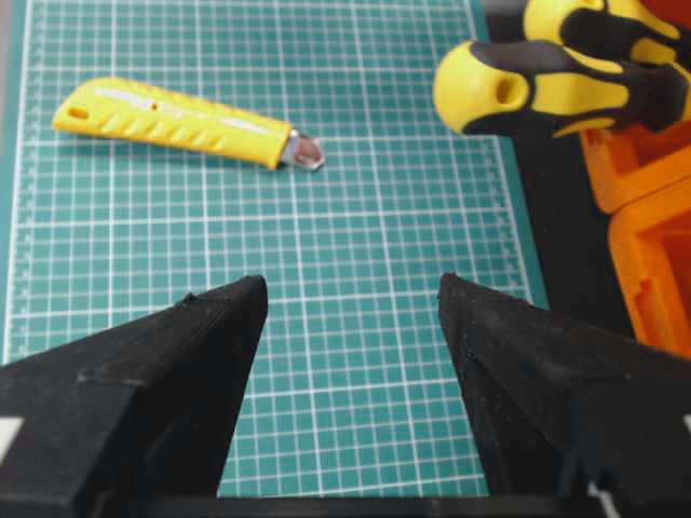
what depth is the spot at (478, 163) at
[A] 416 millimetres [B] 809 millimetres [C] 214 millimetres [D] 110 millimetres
[A] 416 millimetres
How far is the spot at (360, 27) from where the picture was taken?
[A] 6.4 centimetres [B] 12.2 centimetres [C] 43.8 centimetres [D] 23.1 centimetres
[C] 43.8 centimetres
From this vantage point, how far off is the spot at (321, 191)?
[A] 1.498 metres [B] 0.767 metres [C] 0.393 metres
[C] 0.393 metres
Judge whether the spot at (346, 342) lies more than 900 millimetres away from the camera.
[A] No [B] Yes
[A] No
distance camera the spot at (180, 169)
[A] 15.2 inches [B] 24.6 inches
[A] 15.2 inches
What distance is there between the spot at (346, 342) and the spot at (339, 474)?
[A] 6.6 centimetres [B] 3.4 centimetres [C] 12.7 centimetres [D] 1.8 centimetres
[A] 6.6 centimetres
